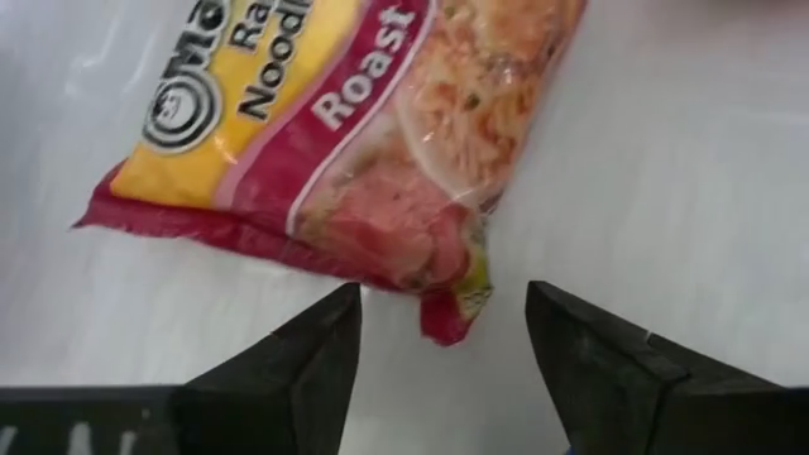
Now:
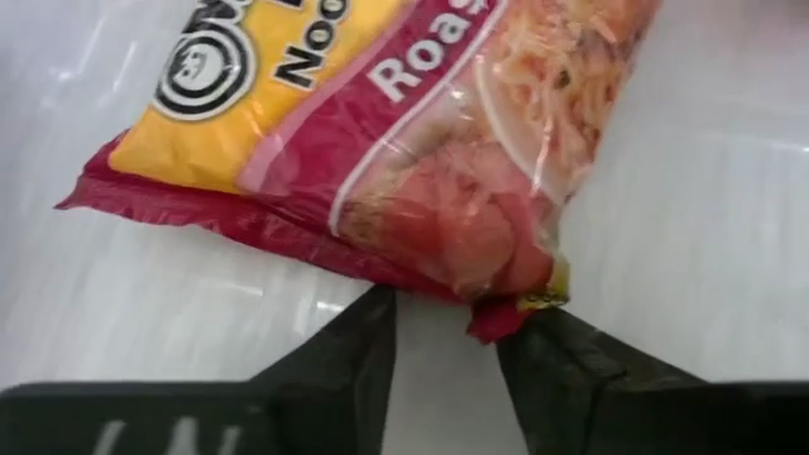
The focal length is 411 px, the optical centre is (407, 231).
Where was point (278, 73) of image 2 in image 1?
[240, 109]
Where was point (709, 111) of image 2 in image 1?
[625, 118]
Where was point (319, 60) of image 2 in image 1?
[272, 96]
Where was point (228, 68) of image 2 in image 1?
[199, 108]
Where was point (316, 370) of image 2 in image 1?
on the gripper
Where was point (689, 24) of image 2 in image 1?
[613, 38]
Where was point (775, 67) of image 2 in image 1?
[686, 77]
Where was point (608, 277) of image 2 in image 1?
[528, 262]
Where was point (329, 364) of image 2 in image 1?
on the gripper
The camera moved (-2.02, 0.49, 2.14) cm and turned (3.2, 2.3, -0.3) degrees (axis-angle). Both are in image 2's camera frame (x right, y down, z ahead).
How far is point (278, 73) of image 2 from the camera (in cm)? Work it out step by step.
In image 1: (240, 109)
Lens distortion: small
Corrected for the turn = (240, 109) rotated by (-3.2, -2.3, 0.3) degrees = (224, 131)
Parallax in y = 131 - 73 = 58 px
Pixels from centre = 131 - 231 = -100 px
Depth = (focal length · move down - pixels from centre · move ahead) / parallax = (411 · 0.49 - (-100) · 2.14) / 58 = (201.39 - (-214)) / 58 = 415.39 / 58 = 7.2 cm
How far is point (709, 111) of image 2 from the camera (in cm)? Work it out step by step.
In image 1: (625, 118)
Lens distortion: small
Corrected for the turn = (625, 118) rotated by (-3.2, -2.3, 0.3) degrees = (602, 145)
Parallax in x = 602 - 709 = -107 px
Pixels from centre = 602 - 407 = 195 px
Depth = (focal length · move right - pixels from centre · move ahead) / parallax = (411 · (-2.02) - 195 · 2.14) / (-107) = (-830.22 - 417.3) / (-107) = -1247.52 / (-107) = 11.7 cm
